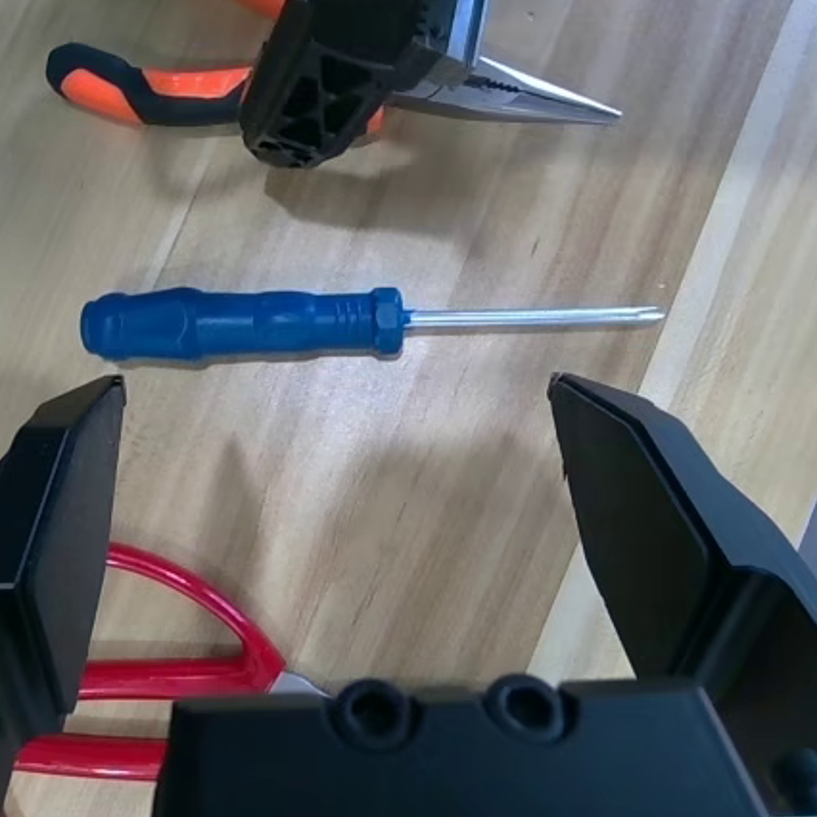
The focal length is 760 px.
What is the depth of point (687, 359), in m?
0.199
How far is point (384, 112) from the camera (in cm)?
21.7
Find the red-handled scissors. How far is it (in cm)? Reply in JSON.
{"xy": [171, 677], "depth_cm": 20.8}
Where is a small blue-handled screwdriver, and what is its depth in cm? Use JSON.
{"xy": [250, 326], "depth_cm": 20.7}
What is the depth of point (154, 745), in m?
0.209
